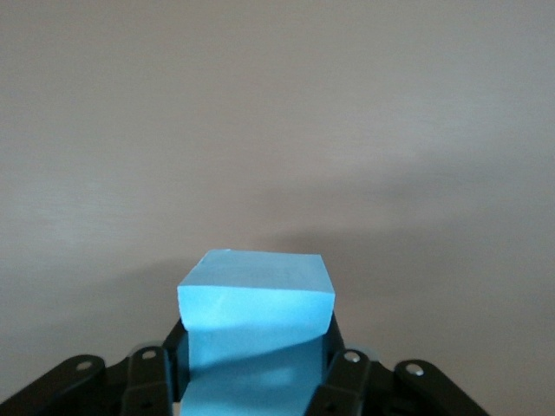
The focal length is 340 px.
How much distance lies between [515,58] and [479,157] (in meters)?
0.092

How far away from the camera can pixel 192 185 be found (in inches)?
10.48

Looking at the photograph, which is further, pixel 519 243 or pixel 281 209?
pixel 519 243

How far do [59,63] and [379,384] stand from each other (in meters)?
0.299

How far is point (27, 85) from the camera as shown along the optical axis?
0.251 m

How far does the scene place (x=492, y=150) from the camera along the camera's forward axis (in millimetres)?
291

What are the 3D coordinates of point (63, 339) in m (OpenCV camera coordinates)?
(-0.166, 0.098, 0.256)

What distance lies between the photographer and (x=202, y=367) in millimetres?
137

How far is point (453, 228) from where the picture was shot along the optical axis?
0.291 metres

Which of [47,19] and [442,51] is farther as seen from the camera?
[442,51]

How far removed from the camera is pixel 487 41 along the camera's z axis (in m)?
0.288

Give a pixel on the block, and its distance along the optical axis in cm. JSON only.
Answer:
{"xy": [257, 325], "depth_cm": 13.6}

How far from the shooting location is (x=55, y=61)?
9.96 inches

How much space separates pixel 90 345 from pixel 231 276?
185 mm

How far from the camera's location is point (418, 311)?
11.37 inches

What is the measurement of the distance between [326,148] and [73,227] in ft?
0.683

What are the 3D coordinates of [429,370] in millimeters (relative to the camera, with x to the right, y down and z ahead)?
(47, 50, 106)

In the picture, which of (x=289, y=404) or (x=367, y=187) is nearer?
(x=289, y=404)
